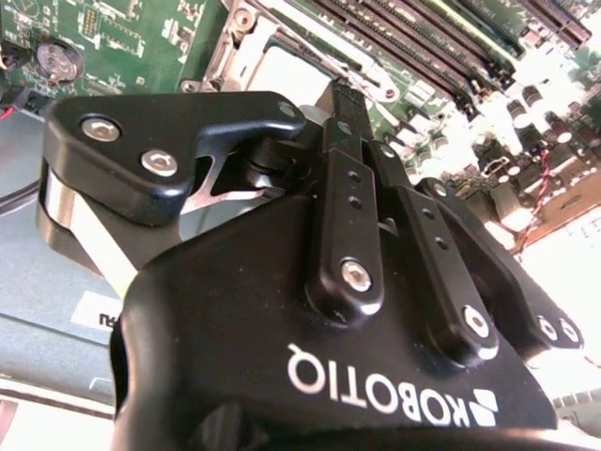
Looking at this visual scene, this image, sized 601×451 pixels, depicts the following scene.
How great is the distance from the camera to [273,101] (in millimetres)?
109

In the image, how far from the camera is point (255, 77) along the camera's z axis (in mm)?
190

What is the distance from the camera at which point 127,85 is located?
0.209 metres

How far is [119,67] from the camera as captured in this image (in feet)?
0.660

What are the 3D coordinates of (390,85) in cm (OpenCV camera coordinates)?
(4.7, -7.2, 19.3)

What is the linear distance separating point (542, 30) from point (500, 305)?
14.4 centimetres

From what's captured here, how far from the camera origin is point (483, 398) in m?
0.064

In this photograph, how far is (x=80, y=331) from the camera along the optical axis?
170 millimetres

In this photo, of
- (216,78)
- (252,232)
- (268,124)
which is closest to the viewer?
(252,232)

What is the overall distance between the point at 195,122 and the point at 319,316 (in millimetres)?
54

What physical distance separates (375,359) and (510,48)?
0.529ft

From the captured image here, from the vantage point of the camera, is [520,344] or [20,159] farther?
[20,159]

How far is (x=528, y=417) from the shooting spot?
0.065 m

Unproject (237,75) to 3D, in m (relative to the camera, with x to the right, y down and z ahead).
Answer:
(-0.032, -0.076, 0.191)

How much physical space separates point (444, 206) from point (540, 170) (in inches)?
5.82

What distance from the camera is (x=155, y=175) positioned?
70mm

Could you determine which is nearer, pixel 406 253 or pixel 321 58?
pixel 406 253

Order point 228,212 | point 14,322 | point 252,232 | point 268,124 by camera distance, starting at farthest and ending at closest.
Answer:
point 228,212 → point 14,322 → point 268,124 → point 252,232

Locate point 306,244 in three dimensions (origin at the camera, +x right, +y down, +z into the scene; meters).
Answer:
(0.001, 0.004, 0.075)

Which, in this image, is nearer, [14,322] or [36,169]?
[14,322]

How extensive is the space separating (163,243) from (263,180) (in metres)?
0.047

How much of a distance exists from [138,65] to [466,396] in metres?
0.213

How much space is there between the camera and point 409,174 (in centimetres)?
22.6
